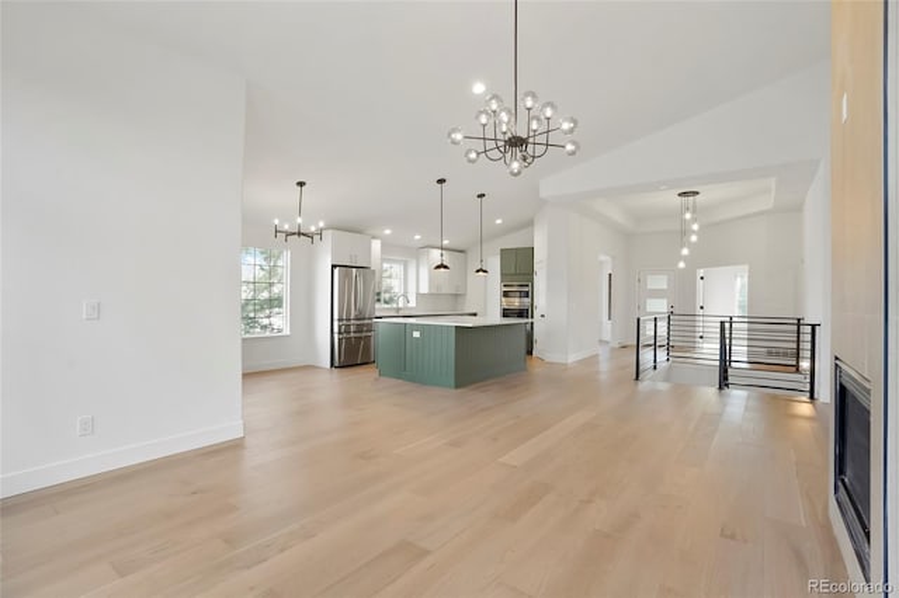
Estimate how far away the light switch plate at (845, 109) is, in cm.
197.8
